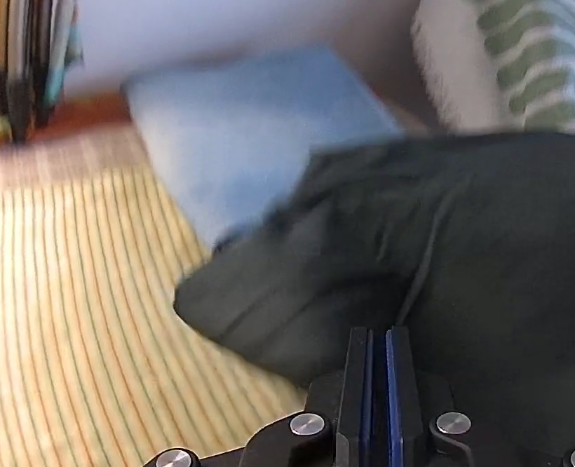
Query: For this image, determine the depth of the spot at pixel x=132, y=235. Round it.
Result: 31 centimetres.
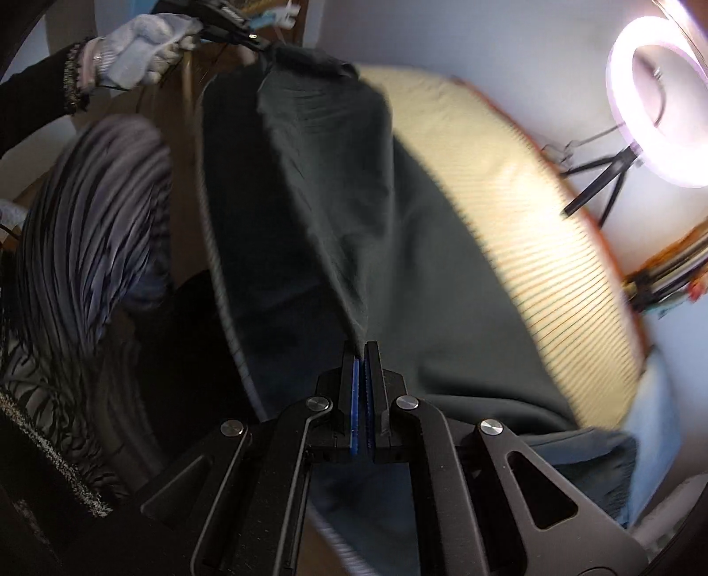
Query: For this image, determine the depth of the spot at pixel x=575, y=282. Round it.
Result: 28 centimetres.
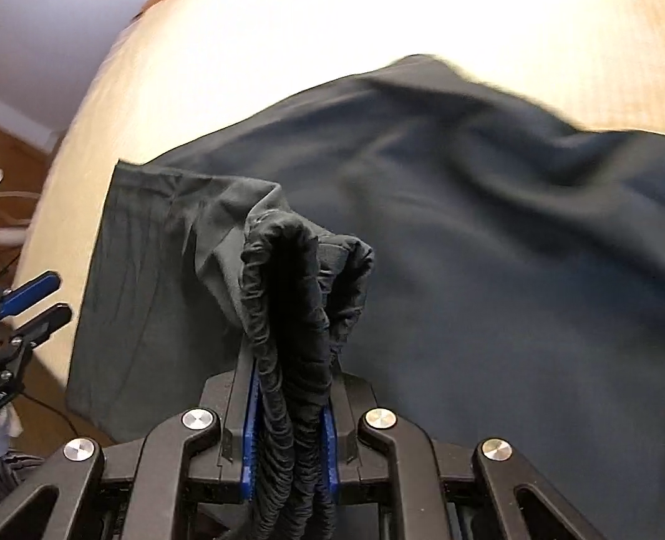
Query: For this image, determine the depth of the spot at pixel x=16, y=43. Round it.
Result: 65 centimetres.
